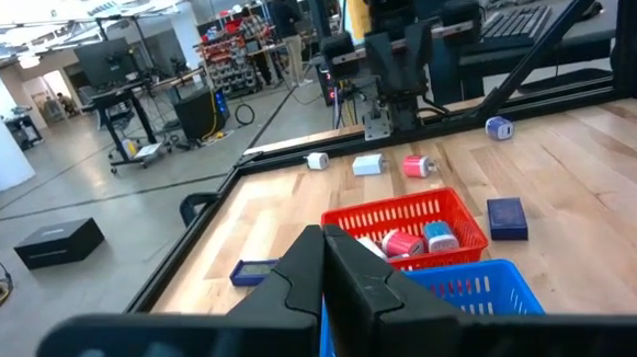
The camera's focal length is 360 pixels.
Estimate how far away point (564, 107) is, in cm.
61.5
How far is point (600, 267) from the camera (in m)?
0.319
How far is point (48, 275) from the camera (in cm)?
247.2
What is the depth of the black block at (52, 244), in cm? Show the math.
Actual span ~ 62.3 cm
Opposite edges: (16, 251), (102, 236)
Apparent span = sqrt((102 - 16)**2 + (251 - 236)**2) = 87 px
Depth = focal length * actual span / apparent span = 360 * 62.3 / 87 = 257.8 cm
